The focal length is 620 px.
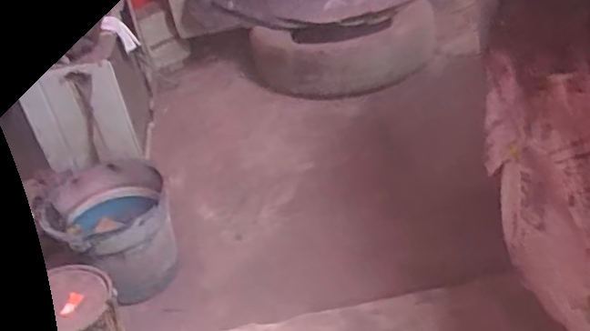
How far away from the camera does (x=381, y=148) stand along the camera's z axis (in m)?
1.555

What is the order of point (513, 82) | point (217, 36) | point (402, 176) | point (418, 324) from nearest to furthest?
point (513, 82) < point (418, 324) < point (402, 176) < point (217, 36)

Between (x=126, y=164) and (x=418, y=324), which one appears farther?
(x=126, y=164)

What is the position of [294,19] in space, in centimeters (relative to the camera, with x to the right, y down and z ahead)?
(-0.1, -41.2, 175.2)

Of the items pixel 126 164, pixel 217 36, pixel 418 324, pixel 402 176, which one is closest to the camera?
pixel 418 324

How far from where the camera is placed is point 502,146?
1.119 m

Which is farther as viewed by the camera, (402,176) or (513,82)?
(402,176)

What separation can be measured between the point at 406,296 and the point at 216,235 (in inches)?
17.84

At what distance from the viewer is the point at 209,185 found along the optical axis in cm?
143.3

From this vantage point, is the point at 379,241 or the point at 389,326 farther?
the point at 379,241

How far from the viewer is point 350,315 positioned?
3.737ft

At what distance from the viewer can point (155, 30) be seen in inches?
64.88

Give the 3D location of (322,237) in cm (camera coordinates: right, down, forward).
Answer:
(6.0, 15.5, 133.5)

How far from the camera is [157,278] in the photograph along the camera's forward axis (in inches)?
47.64

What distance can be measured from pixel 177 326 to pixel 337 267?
0.343m

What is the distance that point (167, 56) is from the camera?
1.714 meters

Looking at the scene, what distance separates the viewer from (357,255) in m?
1.292

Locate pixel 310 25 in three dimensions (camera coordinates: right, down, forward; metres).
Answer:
(0.042, -0.398, 1.758)

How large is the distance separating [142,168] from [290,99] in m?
0.598

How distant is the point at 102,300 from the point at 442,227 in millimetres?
719

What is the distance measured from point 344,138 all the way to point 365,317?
52.0cm

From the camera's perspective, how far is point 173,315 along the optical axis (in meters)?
1.235

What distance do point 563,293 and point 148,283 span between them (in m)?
0.753
